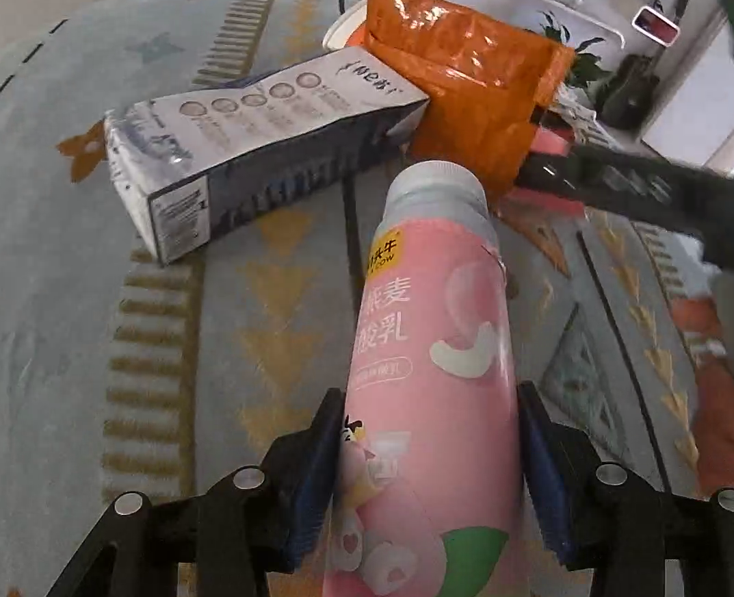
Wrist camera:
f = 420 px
| the pink yogurt bottle @ (432,420) distance from lens (centimetres) | 9 |
| the point at (258,1) camera range (centimetres) | 26 |
| sensor-to-blue-and-white carton @ (253,148) distance (centimetres) | 13 |
| the point at (295,577) camera depth (centimetres) | 10 |
| the orange foil bag @ (472,92) camera depth (centimetres) | 17 |
